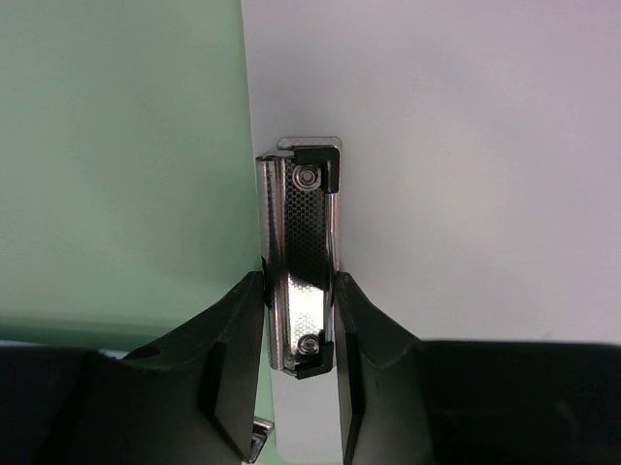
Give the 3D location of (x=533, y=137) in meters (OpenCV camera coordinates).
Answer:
(0.078, -0.036, 0.133)

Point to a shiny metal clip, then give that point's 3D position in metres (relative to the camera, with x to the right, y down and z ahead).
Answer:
(303, 223), at (-0.003, -0.005, 0.133)

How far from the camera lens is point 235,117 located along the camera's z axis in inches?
5.00

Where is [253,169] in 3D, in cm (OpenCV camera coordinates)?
(-2.1, -2.4, 13.4)

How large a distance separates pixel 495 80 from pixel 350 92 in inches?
1.91

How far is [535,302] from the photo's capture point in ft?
0.525

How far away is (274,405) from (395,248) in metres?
0.093

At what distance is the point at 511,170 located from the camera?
0.137m

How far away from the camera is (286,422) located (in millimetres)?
179

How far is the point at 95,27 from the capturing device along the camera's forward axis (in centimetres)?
11.6

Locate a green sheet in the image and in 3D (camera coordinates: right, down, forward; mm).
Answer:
(117, 156), at (-68, -28, 131)

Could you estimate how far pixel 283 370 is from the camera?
0.157m

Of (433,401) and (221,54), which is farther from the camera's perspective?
(221,54)

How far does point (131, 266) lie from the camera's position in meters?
0.147

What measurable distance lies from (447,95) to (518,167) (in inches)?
1.51

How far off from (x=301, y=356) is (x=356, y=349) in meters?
0.086

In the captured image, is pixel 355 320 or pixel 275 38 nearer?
pixel 355 320

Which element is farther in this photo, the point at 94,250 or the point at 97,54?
the point at 94,250

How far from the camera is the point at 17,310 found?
15.2 centimetres
